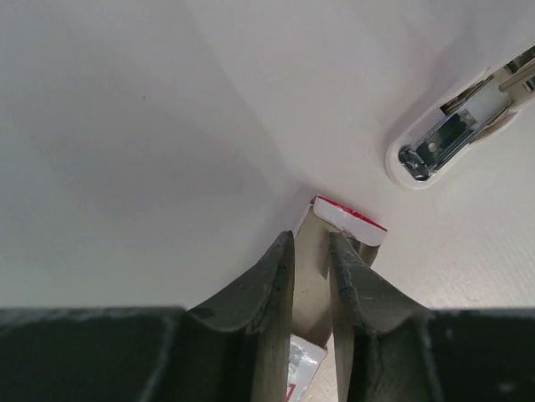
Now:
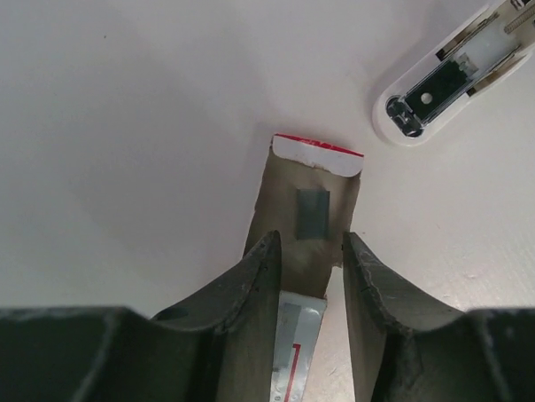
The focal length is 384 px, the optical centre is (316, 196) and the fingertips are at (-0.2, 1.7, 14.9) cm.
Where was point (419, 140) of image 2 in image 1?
[426, 184]
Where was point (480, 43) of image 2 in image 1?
[479, 100]
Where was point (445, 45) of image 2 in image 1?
[448, 101]
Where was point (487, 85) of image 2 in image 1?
[485, 136]
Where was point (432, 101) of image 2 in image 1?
[437, 149]
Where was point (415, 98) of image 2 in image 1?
[423, 147]
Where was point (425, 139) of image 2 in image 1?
[432, 183]
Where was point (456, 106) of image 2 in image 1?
[458, 154]
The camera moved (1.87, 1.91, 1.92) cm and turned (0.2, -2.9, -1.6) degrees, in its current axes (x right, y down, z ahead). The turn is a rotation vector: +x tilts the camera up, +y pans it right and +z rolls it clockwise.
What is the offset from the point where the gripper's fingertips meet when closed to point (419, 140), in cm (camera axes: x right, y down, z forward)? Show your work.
Same point in image 1: (426, 184)
Lens distortion: small
Corrected for the turn = (426, 184) rotated by (-0.2, 2.9, 1.6) degrees = (448, 189)
Shift in y = 189 − 140 = 49 px
Pixels from centre = 189 − 196 = -7 px
Depth = (focal length × move down − pixels from centre × move ahead) / shift = (384 × 1.91 − (-7) × 1.92) / 49 = (733.44 − (-13.44)) / 49 = 746.88 / 49 = 15.2 cm
Right of the camera = (x − centre x) × depth / focal length = (419 − 316) × 15.2 / 384 = 4.1 cm
Down from the camera = (y − centre y) × depth / focal length = (140 − 196) × 15.2 / 384 = -2.2 cm
From the fingertips = (right, down, depth) − fingertips = (4.1, -2.2, 15.2) − (-0.2, 1.7, 14.9) = (4.3, -3.9, 0.3) cm
Between the fingers? no
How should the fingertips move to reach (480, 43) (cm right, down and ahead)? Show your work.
Same point in image 1: (479, 100)
Lens distortion: small
Corrected for the turn = (479, 100) rotated by (-0.2, 2.9, 1.6) degrees = (505, 104)
Shift in y = 104 − 43 = 61 px
Pixels from centre = 104 − 196 = -92 px
Depth = (focal length × move down − pixels from centre × move ahead) / shift = (384 × 1.91 − (-92) × 1.92) / 61 = (733.44 − (-176.64)) / 61 = 910.08 / 61 = 14.9 cm
Right of the camera = (x − centre x) × depth / focal length = (480 − 316) × 14.9 / 384 = 6.4 cm
Down from the camera = (y − centre y) × depth / focal length = (43 − 196) × 14.9 / 384 = -5.9 cm
From the fingertips = (right, down, depth) − fingertips = (6.4, -5.9, 14.9) − (-0.2, 1.7, 14.9) = (6.6, -7.6, 0.0) cm
Between the fingers? no
